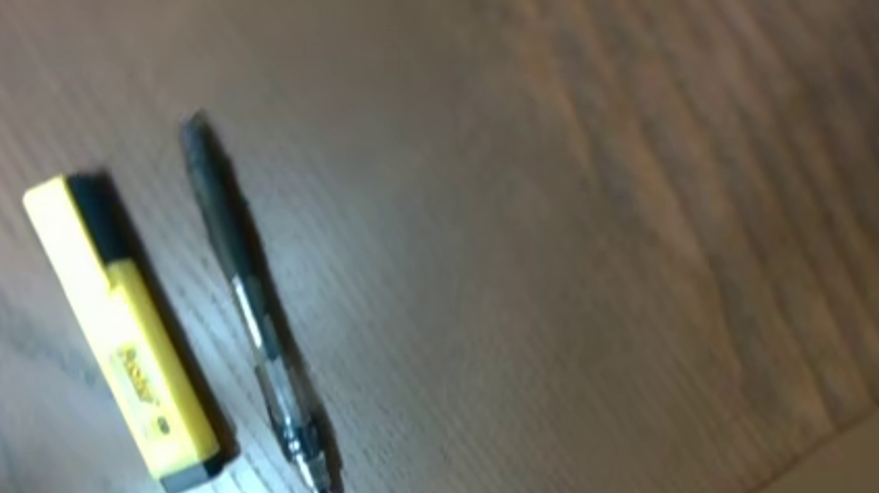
How far are the pen at (220, 199) and the yellow highlighter at (73, 208) from each other?
Options: 4.9 cm | 2.8 cm | 8.7 cm
Answer: 4.9 cm
Can the hand, opened 1 cm, get around the yellow highlighter at (73, 208)?
Options: Yes | No
Answer: No
From the image, estimate how long the yellow highlighter at (73, 208) really is.
Options: 16.3 cm | 8.1 cm | 5.7 cm | 11.5 cm
Answer: 11.5 cm
